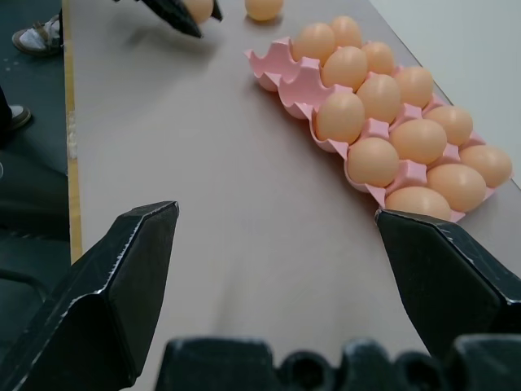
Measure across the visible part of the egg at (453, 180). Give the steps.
Actual size ≈ 4.0 cm
Edges: (438, 166), (479, 204)
Apparent size = √((479 − 438)² + (204 − 166)²) = 56 px
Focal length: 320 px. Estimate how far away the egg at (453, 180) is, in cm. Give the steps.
Depth = focal length × actual size ÷ apparent size = 320 × 4.0 ÷ 56 = 22.9 cm
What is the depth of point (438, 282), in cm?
7.2
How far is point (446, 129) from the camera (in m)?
0.273
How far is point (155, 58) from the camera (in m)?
0.324
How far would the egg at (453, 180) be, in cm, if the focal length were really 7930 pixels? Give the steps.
Depth = focal length × actual size ÷ apparent size = 7930 × 4.0 ÷ 56 = 566.4 cm
